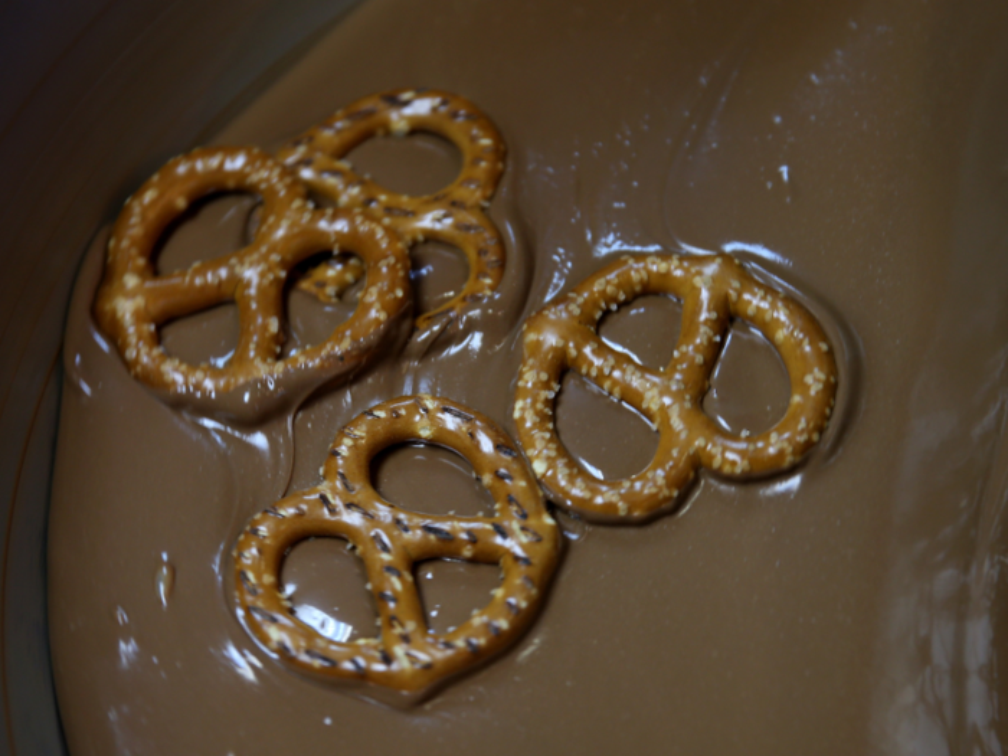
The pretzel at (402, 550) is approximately 0.05 metres in width.
